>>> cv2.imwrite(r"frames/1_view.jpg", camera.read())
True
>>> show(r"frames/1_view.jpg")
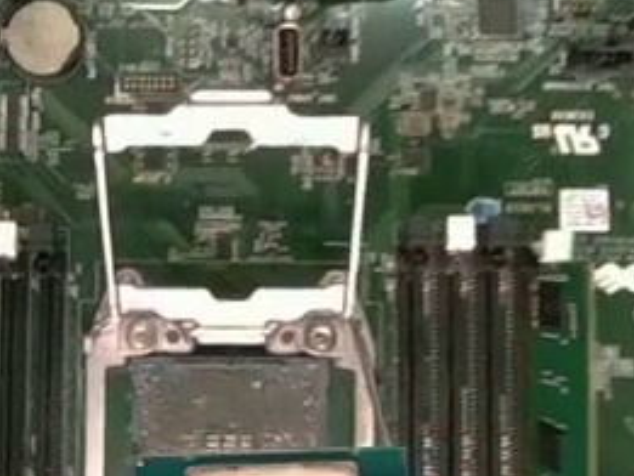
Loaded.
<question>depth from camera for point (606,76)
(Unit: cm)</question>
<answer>26.7 cm</answer>
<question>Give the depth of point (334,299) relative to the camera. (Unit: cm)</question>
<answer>25.2 cm</answer>
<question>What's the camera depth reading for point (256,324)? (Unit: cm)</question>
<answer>25.0 cm</answer>
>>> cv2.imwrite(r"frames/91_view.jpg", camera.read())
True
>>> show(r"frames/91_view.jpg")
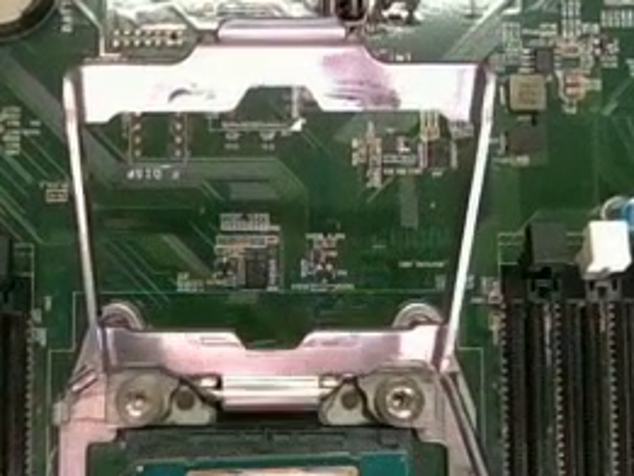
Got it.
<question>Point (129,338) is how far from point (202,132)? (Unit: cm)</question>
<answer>4.1 cm</answer>
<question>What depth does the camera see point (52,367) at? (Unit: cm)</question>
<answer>17.3 cm</answer>
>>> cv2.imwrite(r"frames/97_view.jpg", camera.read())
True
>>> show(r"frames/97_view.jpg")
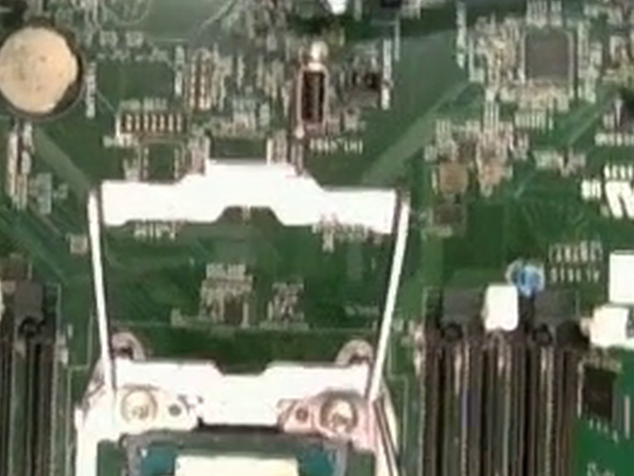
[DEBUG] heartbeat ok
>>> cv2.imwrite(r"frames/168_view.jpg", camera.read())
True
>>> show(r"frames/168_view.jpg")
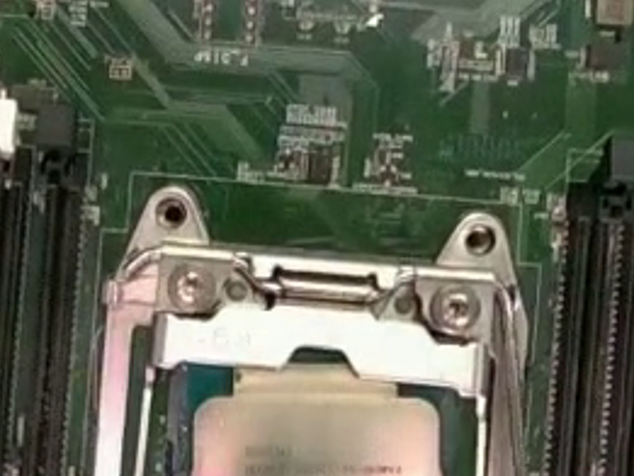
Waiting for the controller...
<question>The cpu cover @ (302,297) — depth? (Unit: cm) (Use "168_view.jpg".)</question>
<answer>17.0 cm</answer>
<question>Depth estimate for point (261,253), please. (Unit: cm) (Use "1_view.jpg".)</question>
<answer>25.7 cm</answer>
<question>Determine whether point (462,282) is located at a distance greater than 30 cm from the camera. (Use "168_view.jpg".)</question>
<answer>no</answer>
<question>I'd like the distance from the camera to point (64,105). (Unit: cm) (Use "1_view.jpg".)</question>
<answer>25.4 cm</answer>
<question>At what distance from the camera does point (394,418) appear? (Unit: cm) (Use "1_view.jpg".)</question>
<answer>25.6 cm</answer>
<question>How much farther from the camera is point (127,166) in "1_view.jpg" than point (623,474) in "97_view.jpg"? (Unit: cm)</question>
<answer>4.3 cm</answer>
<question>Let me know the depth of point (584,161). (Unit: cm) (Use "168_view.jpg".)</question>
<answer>18.1 cm</answer>
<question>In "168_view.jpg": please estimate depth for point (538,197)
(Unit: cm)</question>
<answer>18.0 cm</answer>
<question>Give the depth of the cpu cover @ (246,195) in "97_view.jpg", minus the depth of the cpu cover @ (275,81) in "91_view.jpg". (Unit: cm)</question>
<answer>9.2 cm</answer>
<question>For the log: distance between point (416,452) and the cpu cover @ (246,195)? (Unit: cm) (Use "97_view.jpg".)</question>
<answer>7.2 cm</answer>
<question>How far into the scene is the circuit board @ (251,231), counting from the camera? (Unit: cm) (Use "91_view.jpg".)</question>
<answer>18.0 cm</answer>
